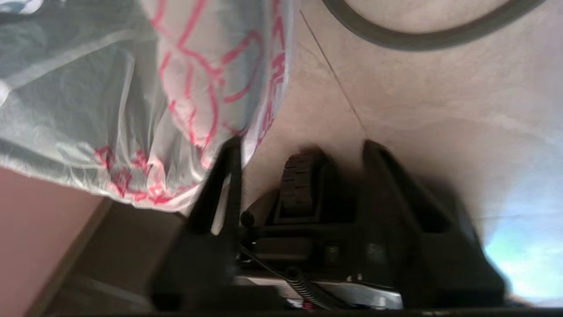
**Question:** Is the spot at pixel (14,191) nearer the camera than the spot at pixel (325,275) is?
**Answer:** no

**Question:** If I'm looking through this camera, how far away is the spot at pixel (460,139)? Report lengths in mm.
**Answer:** Around 444mm.

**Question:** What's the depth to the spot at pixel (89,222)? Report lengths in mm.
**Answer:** Approximately 666mm.

